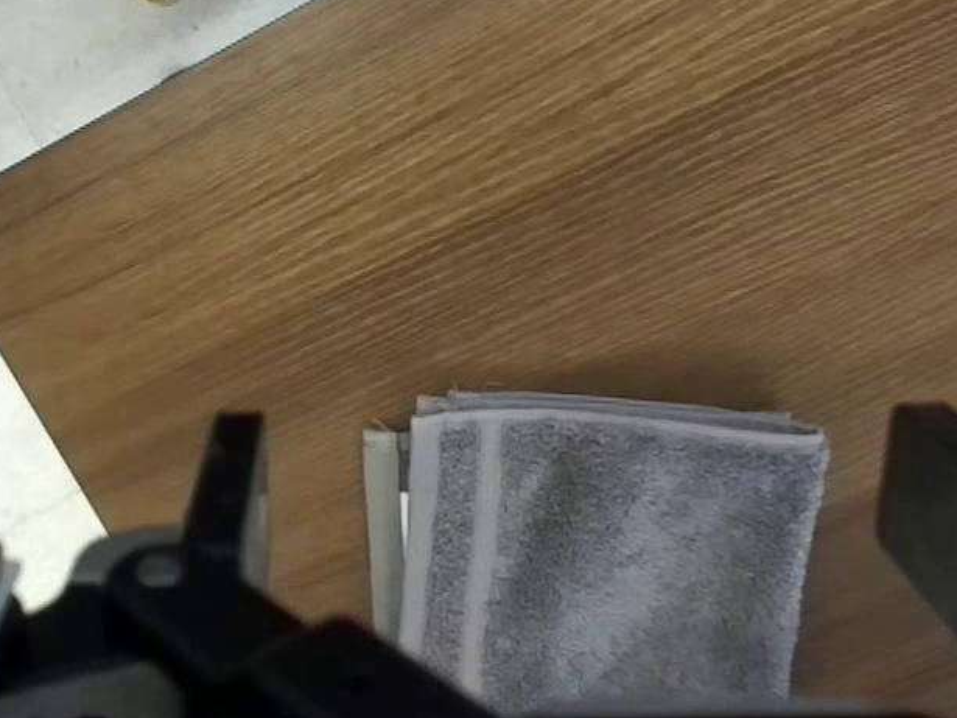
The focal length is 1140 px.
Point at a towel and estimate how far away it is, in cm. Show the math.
Pixel: (635, 545)
Endpoints: (402, 545), (804, 573)
Apparent size = sqrt((804 - 402)^2 + (573 - 545)^2) = 403 px
Real size ≈ 17.0 cm
Distance = focal length * real size / apparent size = 1140 * 17.0 / 403 = 48.1 cm
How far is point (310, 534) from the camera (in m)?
0.511
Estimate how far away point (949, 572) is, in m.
0.144
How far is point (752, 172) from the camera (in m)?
0.462
